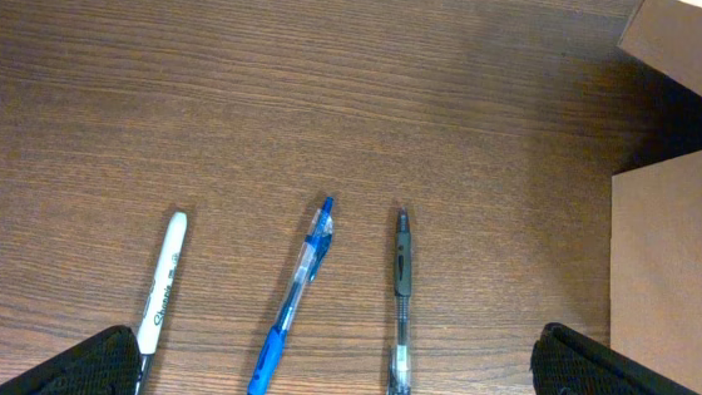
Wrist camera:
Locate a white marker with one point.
(163, 284)
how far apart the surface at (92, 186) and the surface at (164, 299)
89 mm
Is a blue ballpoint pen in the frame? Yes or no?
yes
